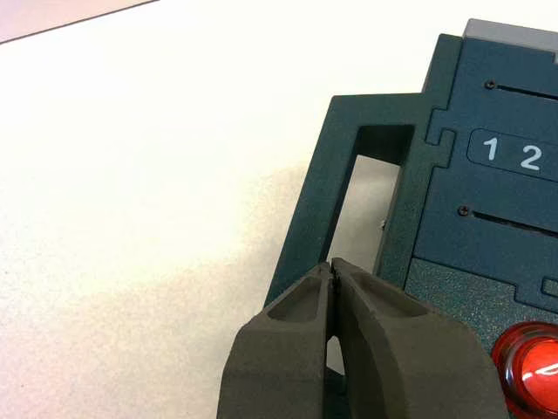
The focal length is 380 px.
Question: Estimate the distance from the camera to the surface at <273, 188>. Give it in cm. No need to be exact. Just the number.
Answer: 24

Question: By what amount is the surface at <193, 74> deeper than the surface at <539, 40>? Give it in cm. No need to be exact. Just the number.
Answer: 13

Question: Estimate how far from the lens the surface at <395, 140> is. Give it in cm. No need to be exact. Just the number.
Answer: 16

